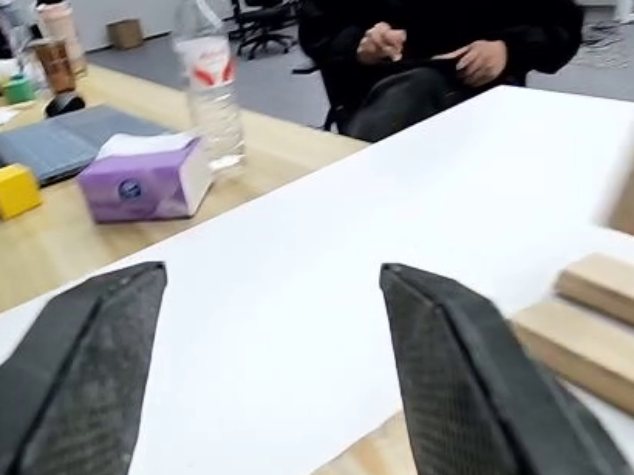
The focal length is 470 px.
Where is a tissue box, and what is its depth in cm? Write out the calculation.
Position in the image: (158, 186)
Opposite edges: (142, 154), (148, 218)
Apparent span = sqrt((148 - 142)**2 + (218 - 154)**2) = 64 px
Physical span ~ 6.9 cm
Distance = focal length * physical span / apparent span = 470 * 6.9 / 64 = 50.7 cm
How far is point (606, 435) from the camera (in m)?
0.055
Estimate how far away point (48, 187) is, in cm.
62.7
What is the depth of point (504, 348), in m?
0.065
